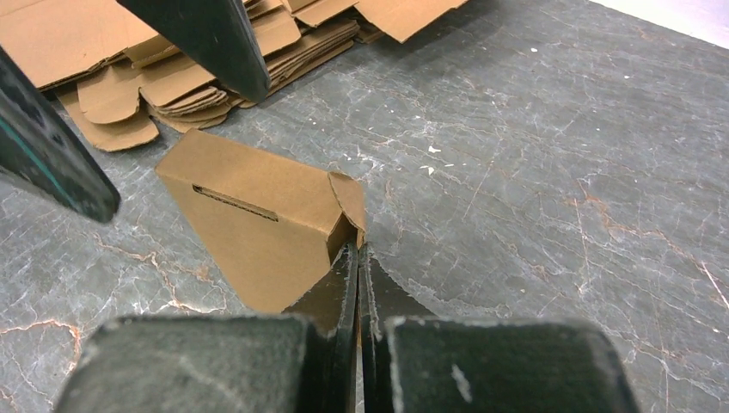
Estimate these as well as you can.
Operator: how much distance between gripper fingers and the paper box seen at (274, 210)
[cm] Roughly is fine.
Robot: approx. 4 cm
